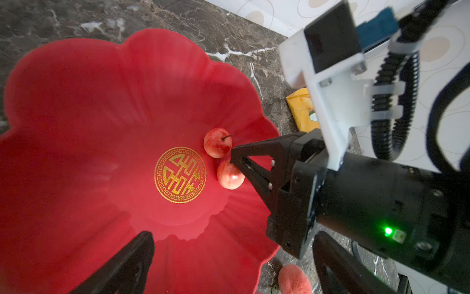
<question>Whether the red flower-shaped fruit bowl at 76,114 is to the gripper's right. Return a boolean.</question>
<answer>False</answer>
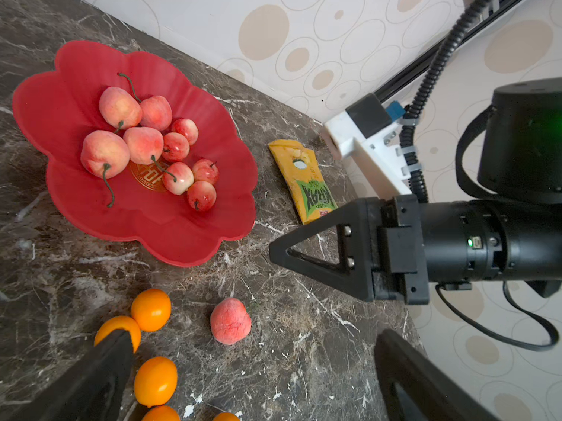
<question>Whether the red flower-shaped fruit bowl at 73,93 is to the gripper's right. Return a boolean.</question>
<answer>False</answer>
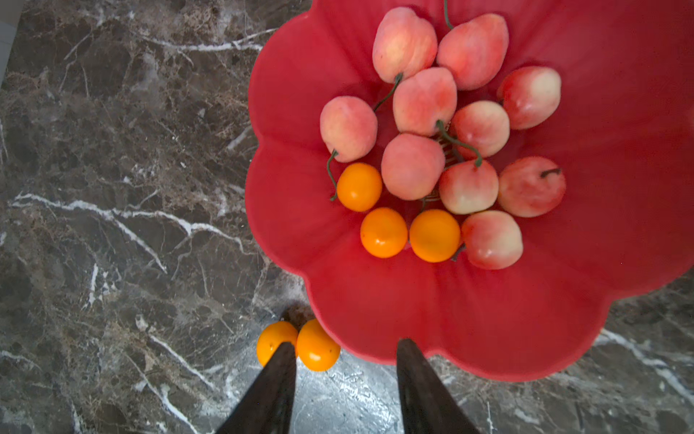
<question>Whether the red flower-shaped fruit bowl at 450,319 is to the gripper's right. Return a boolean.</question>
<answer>True</answer>
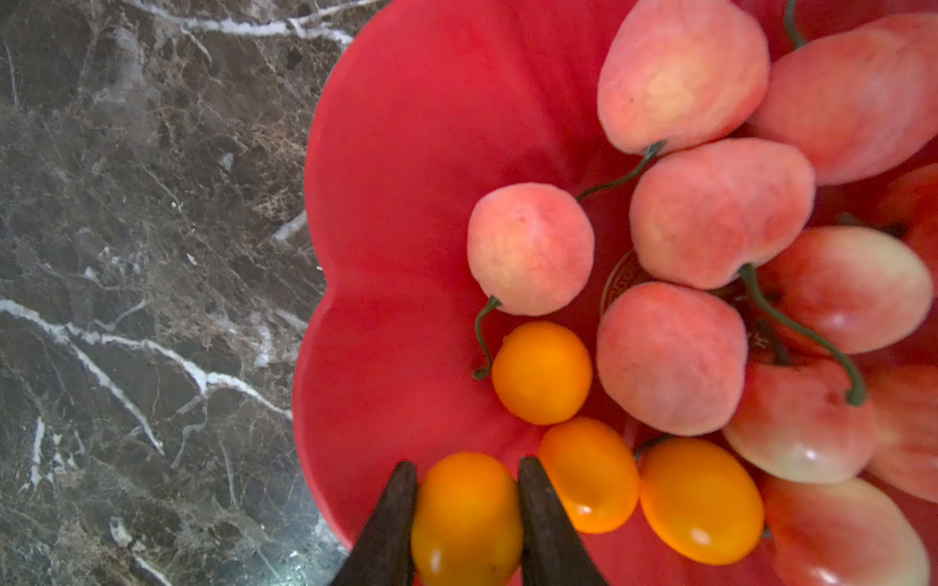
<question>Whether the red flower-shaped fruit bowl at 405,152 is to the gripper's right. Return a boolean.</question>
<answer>False</answer>
